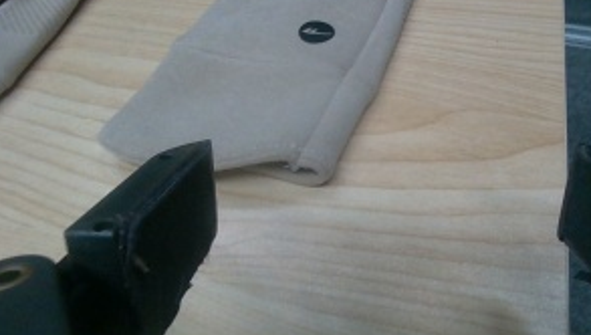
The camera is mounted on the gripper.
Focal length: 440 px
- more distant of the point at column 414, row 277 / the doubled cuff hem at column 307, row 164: The doubled cuff hem at column 307, row 164.
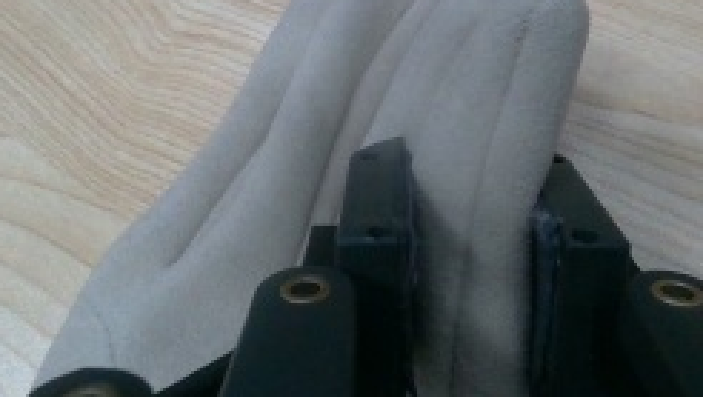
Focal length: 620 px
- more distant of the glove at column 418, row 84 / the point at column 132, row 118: The point at column 132, row 118.
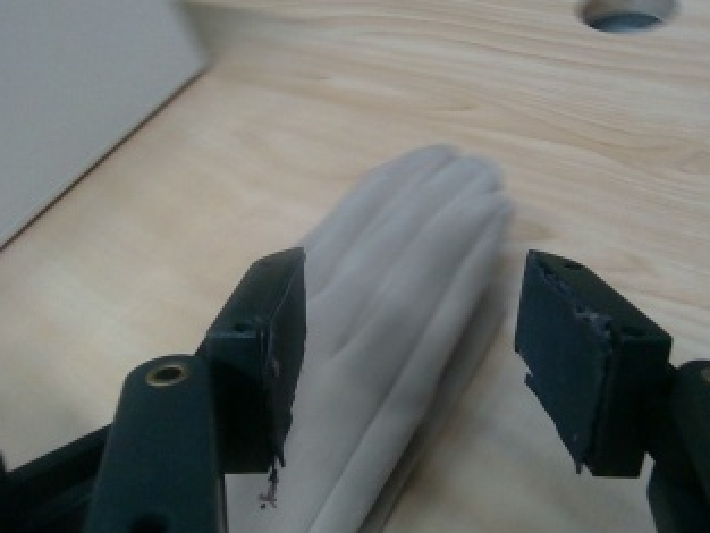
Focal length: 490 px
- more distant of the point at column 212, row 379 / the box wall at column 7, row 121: The box wall at column 7, row 121.
